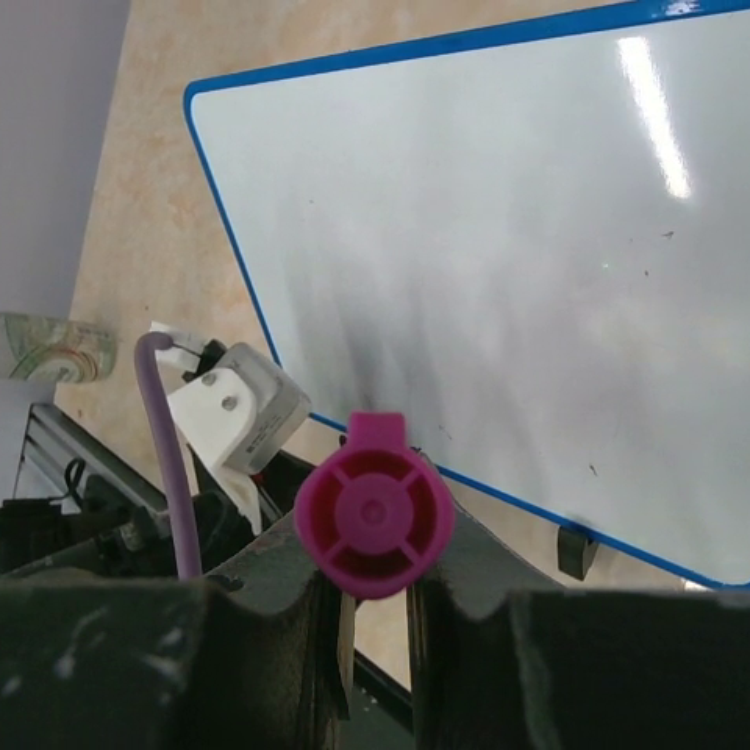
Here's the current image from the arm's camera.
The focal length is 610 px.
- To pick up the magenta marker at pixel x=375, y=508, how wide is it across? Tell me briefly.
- About 1.8 centimeters.
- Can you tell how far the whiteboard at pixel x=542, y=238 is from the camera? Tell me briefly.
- Around 21.9 centimeters.
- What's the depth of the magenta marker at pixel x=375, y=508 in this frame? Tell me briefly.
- About 7.2 centimeters.
